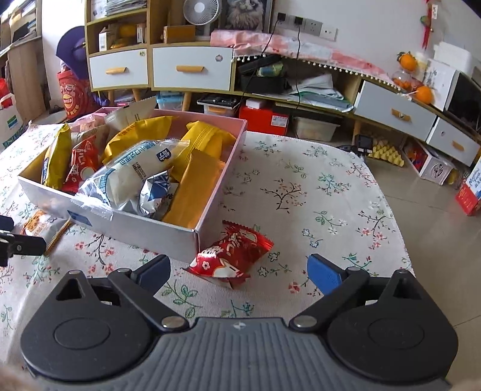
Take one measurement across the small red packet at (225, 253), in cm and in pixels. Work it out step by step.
True size ~ 3.2 cm
Edge pixels: (212, 243), (248, 270)
Size in the image = sqrt((248 - 212)**2 + (270 - 243)**2) = 45 px
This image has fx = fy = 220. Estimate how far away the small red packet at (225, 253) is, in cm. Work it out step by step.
Distance from the camera = focal length * true size / size in the image = 220 * 3.2 / 45 = 15.6 cm
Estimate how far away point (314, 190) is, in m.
0.26
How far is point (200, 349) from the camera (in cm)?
4.6
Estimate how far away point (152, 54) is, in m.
0.75
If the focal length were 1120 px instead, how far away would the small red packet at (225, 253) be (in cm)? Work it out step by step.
Distance from the camera = focal length * true size / size in the image = 1120 * 3.2 / 45 = 79.6 cm
